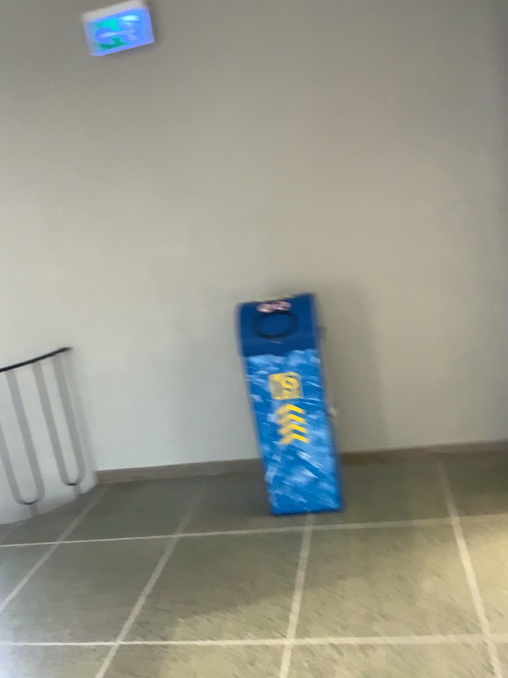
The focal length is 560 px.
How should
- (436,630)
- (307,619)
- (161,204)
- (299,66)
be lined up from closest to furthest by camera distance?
(436,630) → (307,619) → (299,66) → (161,204)

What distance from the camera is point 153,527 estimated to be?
2984 mm

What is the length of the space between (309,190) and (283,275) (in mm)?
479

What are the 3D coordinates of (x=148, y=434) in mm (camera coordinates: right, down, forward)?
(-676, 615, 3568)

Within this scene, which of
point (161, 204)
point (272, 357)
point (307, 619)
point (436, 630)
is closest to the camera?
point (436, 630)

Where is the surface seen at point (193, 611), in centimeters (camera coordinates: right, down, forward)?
(-25, 110, 226)

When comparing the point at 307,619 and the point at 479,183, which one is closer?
the point at 307,619

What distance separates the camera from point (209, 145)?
306 centimetres

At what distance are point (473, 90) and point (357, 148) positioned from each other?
0.60 m

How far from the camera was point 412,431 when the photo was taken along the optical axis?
10.6ft

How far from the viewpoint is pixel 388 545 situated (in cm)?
247

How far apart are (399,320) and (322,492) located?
3.32 ft

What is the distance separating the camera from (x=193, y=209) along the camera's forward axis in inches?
125

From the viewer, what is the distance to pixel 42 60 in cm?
313

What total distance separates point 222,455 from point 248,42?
2330mm

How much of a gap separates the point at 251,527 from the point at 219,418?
31.3 inches

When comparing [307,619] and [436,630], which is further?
[307,619]

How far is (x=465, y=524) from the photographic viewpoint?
2533 millimetres

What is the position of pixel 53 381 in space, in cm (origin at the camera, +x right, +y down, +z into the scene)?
(-129, 28, 361)

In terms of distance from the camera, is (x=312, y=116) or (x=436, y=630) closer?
(x=436, y=630)

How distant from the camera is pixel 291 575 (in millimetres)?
2391

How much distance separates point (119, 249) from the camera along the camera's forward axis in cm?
331

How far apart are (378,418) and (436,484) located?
0.50m
